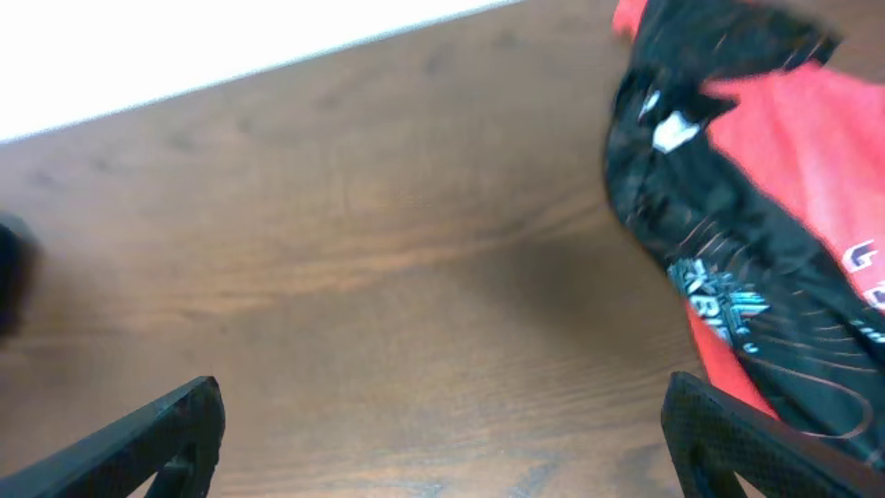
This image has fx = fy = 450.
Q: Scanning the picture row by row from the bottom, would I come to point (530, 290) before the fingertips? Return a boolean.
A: False
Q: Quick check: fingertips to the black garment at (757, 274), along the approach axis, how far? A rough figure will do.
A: About 22cm
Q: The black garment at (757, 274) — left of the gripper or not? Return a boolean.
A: False
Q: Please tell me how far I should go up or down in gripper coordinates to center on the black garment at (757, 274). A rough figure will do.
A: Down by 8cm
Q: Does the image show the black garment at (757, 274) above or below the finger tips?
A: Above
